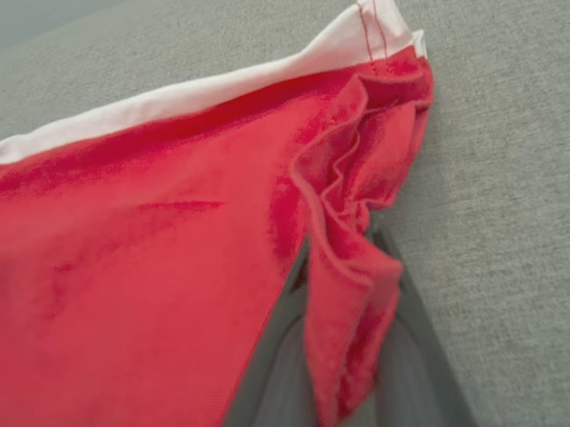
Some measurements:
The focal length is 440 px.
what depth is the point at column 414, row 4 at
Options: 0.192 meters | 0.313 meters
0.192 meters
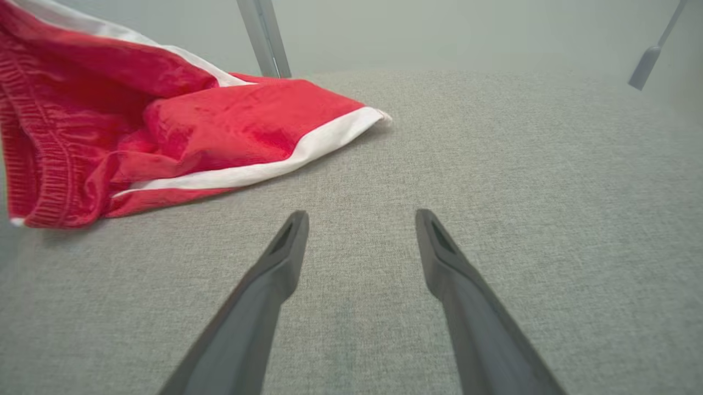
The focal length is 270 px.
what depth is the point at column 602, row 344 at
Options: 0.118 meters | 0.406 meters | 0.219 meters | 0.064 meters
0.118 meters
